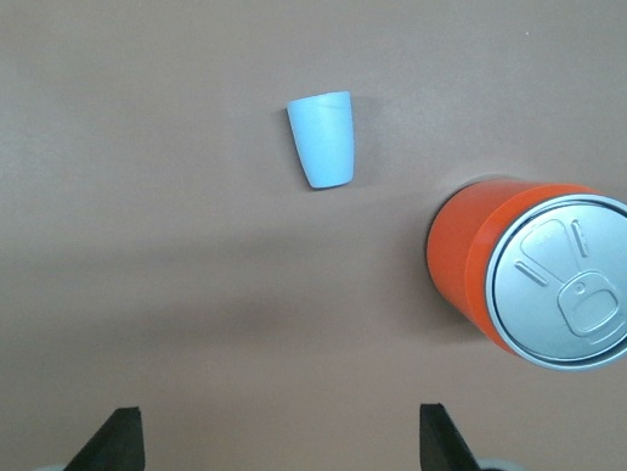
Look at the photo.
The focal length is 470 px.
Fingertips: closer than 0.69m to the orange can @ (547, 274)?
Yep.
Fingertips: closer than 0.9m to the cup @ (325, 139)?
Yep.
